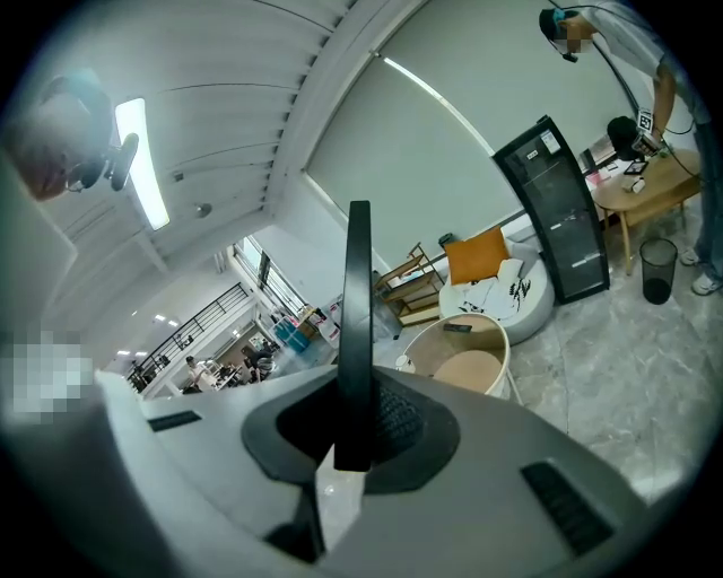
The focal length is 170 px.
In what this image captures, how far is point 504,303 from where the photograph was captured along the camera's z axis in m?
1.01

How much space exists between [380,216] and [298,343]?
128.33 inches

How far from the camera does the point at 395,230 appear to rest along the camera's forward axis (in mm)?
2024

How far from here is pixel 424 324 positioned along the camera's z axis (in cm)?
188.0

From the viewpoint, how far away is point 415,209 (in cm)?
174.5

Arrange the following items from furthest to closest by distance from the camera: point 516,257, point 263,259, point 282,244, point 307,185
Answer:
1. point 263,259
2. point 282,244
3. point 307,185
4. point 516,257

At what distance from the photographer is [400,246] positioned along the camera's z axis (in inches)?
83.46

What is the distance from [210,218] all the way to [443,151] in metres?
2.90

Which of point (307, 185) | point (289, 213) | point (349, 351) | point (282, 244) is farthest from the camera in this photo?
point (282, 244)

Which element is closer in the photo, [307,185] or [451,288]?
[451,288]

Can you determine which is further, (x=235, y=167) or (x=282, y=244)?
(x=282, y=244)

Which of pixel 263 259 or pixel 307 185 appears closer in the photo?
pixel 307 185

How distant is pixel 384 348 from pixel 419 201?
177.1 cm

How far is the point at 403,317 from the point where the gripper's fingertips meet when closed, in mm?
2043

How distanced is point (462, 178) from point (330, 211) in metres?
1.62

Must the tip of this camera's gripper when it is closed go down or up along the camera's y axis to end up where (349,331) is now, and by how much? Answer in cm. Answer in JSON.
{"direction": "up", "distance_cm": 2.7}

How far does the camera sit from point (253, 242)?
455.0cm

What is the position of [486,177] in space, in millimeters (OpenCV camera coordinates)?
(1133, -950, 1192)

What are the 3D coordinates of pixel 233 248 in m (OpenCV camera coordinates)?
(-5.363, -1.428, 6.147)

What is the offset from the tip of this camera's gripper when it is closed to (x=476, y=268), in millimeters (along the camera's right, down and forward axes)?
(990, -179, 1187)

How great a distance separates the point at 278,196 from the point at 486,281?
3.06 metres

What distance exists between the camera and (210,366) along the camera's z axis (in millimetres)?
4818

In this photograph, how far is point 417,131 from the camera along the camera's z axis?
1.25 metres

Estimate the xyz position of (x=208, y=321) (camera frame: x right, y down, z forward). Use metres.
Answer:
(-6.019, 1.519, 5.345)

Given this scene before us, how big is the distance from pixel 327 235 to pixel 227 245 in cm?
157.2

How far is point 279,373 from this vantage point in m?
3.49

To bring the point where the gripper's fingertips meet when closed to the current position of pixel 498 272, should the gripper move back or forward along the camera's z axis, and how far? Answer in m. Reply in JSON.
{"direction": "forward", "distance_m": 1.034}
